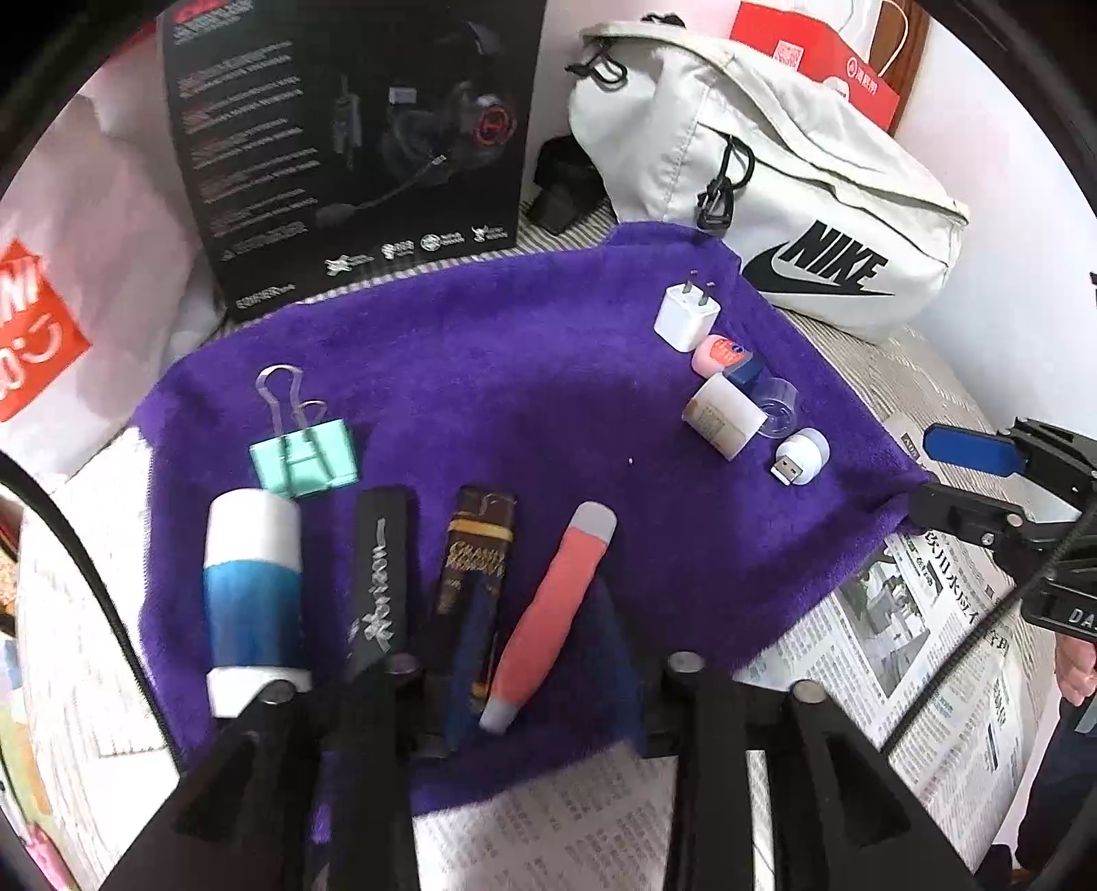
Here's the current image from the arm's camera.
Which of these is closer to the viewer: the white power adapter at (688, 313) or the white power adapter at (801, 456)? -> white power adapter at (801, 456)
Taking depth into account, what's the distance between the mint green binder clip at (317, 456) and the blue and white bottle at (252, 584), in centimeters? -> 6.2
